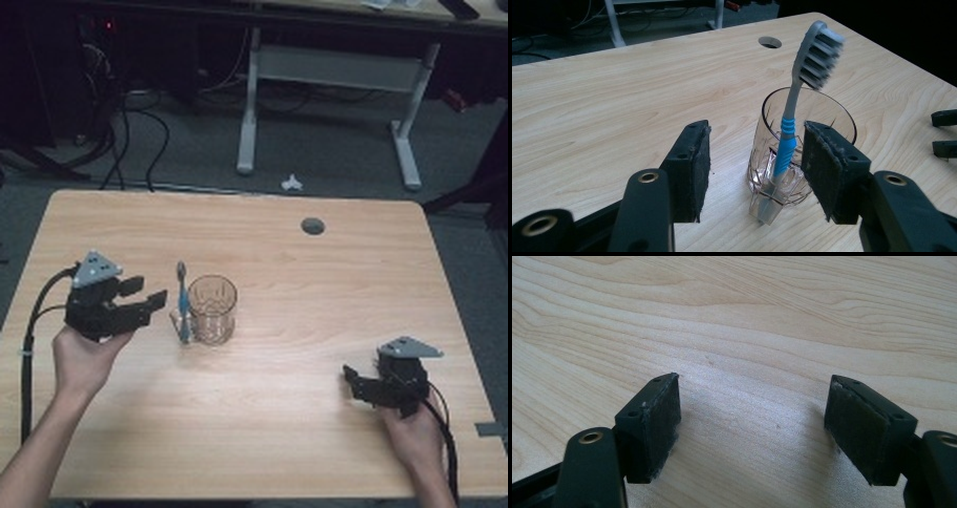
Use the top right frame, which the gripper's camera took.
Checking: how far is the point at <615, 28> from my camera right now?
1.392 m
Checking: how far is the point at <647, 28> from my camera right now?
1.718 m
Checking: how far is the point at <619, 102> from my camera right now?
0.305 m
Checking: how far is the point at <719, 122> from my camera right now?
0.303 m
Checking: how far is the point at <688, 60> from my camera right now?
0.389 m
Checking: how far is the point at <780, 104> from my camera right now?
0.215 m
